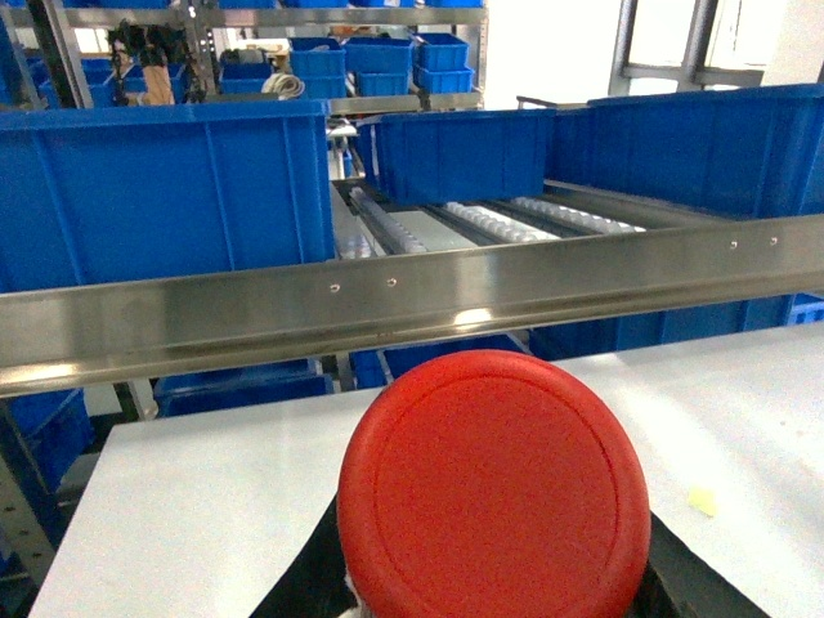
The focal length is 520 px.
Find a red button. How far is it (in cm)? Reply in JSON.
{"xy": [497, 496], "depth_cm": 6.5}
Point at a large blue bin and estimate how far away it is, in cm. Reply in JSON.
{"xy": [155, 193], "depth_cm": 46.4}
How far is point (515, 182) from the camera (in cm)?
102.8
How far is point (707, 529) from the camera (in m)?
0.45
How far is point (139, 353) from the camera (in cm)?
49.8
